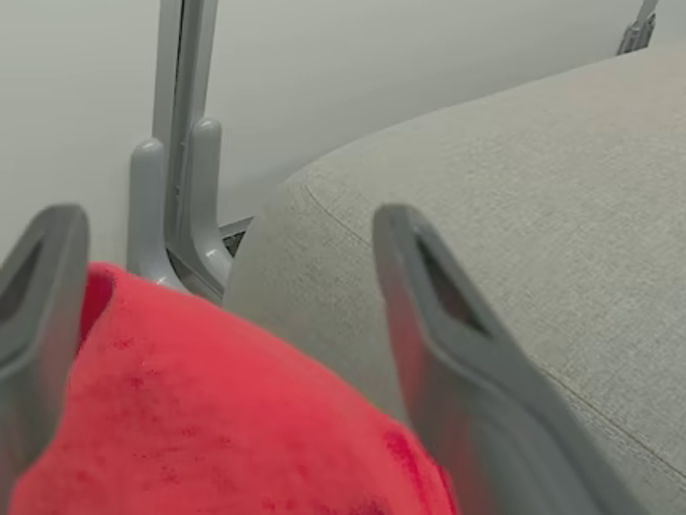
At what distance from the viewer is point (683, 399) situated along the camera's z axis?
43.0cm

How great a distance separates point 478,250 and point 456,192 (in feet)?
0.201

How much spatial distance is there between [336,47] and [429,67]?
0.215 m

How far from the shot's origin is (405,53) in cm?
101.8

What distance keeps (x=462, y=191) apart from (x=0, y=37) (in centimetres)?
37.9

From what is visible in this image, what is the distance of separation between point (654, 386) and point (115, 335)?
360mm

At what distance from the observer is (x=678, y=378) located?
438 mm

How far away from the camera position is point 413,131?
0.642 m

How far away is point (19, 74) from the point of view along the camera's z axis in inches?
24.18

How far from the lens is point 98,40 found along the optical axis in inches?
25.82

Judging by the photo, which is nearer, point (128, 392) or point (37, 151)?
point (128, 392)

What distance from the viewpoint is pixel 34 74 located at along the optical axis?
62.4 cm

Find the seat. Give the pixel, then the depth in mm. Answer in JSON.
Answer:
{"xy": [675, 151], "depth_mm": 632}

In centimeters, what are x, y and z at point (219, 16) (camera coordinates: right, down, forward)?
(-12.3, -24.1, 75.3)

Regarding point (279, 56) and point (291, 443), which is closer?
point (291, 443)

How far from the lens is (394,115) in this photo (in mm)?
1084

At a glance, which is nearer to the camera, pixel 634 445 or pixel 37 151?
pixel 634 445

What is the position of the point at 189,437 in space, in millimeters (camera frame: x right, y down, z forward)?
(-27, 31, 138)
